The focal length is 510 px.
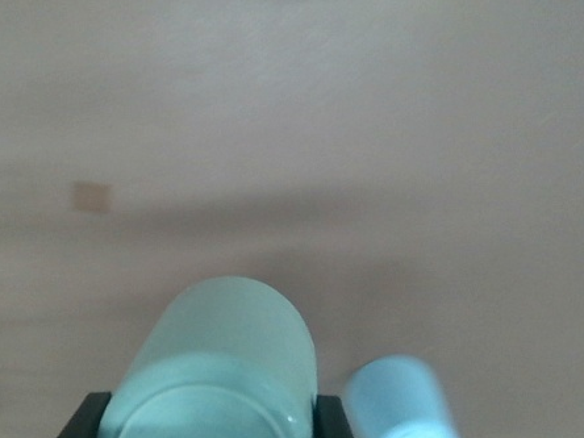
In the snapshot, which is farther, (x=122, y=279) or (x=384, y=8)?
(x=122, y=279)

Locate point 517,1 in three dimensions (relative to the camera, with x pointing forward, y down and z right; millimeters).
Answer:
(381, -155, 161)

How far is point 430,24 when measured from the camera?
0.381m

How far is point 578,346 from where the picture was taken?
1.433ft

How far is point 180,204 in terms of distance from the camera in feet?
1.302

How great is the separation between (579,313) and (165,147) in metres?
0.360

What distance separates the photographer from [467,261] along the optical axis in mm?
418

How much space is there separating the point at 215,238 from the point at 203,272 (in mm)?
30

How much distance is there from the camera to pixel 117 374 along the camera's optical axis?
1.385 ft

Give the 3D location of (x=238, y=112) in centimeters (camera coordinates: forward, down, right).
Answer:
(38.5, -8.0, -4.1)

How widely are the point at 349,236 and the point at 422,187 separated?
0.068 meters

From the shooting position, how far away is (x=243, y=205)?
39.9 centimetres

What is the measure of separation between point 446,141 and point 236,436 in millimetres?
329

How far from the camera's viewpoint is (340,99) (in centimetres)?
38.8

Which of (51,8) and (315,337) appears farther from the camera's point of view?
(315,337)

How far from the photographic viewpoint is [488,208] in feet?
1.344

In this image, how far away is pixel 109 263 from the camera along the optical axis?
40.3 cm

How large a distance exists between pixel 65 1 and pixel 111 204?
15.3cm

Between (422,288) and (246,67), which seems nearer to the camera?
(246,67)

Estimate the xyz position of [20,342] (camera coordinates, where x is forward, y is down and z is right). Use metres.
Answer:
(0.412, 0.105, -0.232)

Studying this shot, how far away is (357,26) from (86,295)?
0.979 feet
